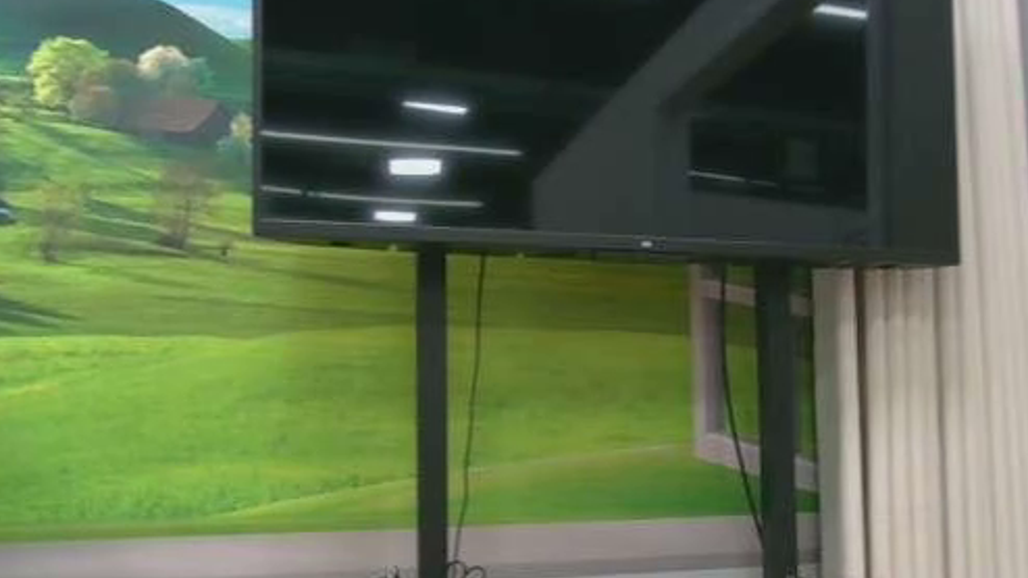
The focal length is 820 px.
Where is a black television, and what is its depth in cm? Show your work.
Position in the image: (587, 67)
Opposite edges: (254, 83), (949, 83)
Size in pixels = 949 − 254 = 695 px
True size ≈ 94.2 cm
Depth = focal length × true size ÷ size in pixels = 820 × 94.2 ÷ 695 = 111.1 cm
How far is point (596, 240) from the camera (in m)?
1.033
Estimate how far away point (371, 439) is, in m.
1.209
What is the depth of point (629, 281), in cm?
129.4
